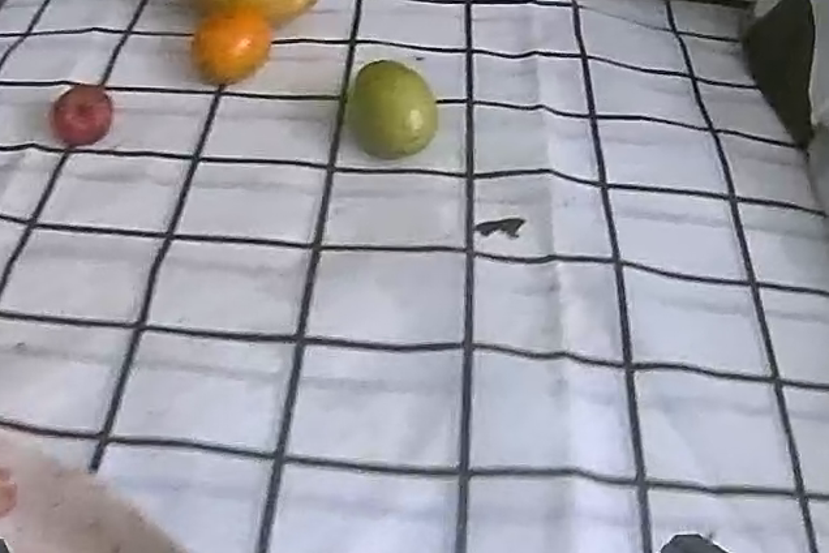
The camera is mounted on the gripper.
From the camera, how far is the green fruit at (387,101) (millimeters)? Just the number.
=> 323
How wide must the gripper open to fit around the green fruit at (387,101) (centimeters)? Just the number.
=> 3.1
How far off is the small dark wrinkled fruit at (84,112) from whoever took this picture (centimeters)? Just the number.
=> 33.2
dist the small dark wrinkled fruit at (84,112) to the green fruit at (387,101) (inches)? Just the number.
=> 4.2
